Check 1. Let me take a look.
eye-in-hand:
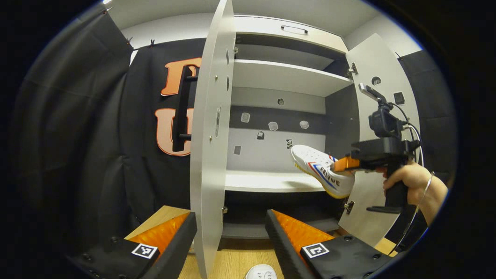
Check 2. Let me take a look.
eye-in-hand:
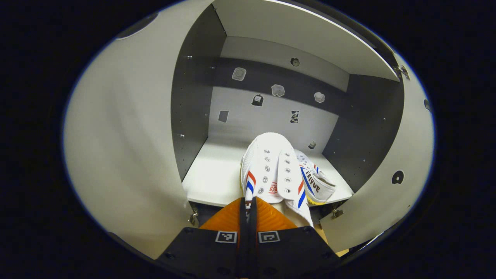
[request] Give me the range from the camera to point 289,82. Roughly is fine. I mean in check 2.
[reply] Roughly 455 millimetres.
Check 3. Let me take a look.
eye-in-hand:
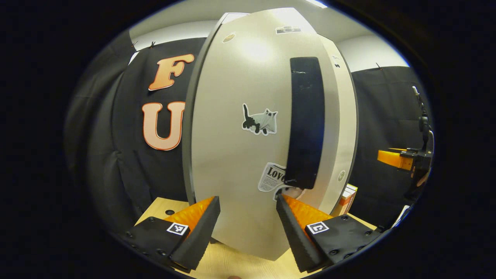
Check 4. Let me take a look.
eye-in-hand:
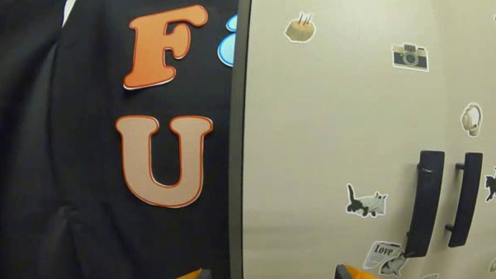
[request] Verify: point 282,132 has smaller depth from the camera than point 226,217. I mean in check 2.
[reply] Nope.
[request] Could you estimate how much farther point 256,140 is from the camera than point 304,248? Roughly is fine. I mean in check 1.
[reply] Roughly 573 millimetres.
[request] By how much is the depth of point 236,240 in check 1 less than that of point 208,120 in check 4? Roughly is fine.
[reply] 282 millimetres.
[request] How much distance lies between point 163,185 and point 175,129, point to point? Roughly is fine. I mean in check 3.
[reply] Roughly 439 millimetres.
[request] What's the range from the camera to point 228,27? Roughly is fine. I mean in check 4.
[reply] Roughly 791 millimetres.
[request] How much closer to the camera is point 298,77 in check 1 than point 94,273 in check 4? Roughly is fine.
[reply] 206 millimetres.
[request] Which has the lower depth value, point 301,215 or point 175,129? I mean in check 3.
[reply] Point 301,215.
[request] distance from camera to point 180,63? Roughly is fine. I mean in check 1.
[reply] Roughly 845 millimetres.
